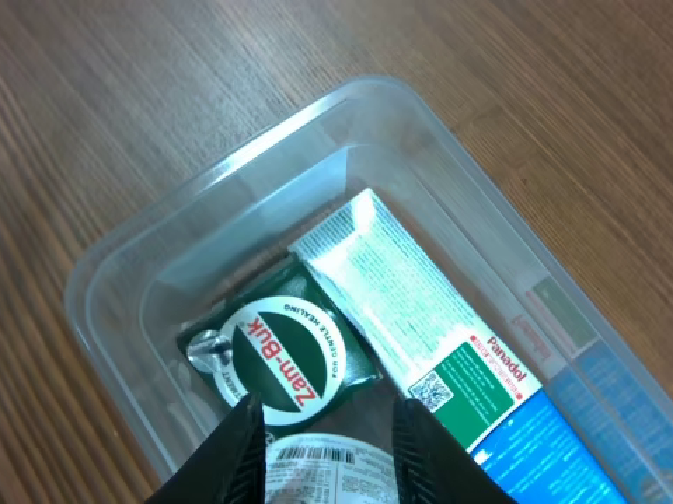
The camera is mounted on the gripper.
Question: Check if the surface at (243, 346) is closer to camera than the surface at (641, 385). Format: JSON
Answer: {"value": true}

Question: Check if the surface at (519, 121) is closer to camera than the surface at (7, 434). Format: JSON
Answer: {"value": false}

Question: Check if the surface at (396, 261) is closer to camera than the surface at (229, 212). Format: JSON
Answer: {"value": true}

Question: Depth reading at the surface at (75, 269) in metres? No need to be exact. Format: JSON
Answer: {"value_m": 0.24}

Question: Give me the direct distance from the surface at (396, 261) to the surface at (229, 212). In metres, please. No need to be exact. Format: JSON
Answer: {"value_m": 0.10}

Question: How far is the surface at (519, 121) to the surface at (641, 385) in metres? No need to be exact. Format: JSON
Answer: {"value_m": 0.16}

